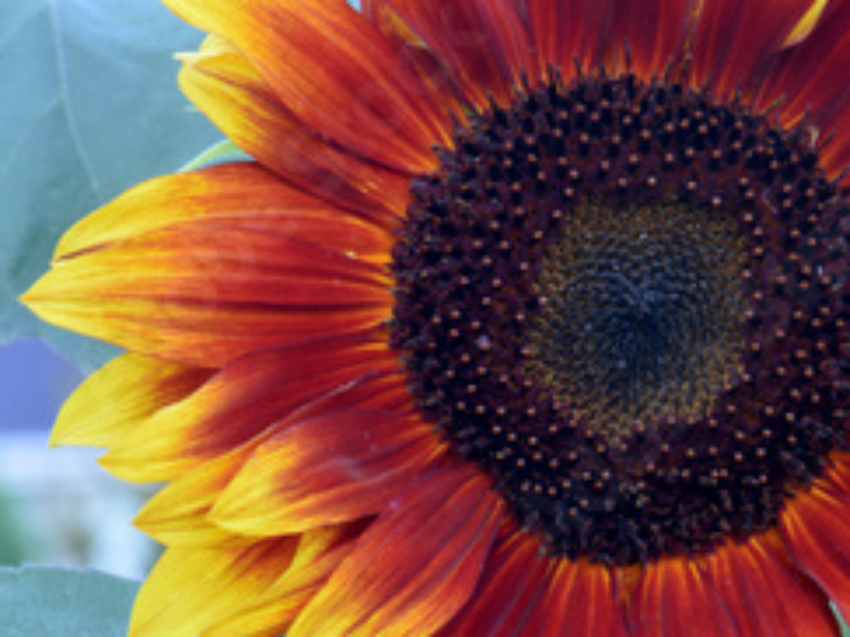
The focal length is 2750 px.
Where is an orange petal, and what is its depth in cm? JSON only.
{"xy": [211, 292], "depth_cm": 32.5}
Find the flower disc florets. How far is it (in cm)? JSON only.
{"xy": [638, 313], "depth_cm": 35.0}
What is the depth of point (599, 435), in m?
0.35
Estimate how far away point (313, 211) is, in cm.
33.7
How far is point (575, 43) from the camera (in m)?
0.34
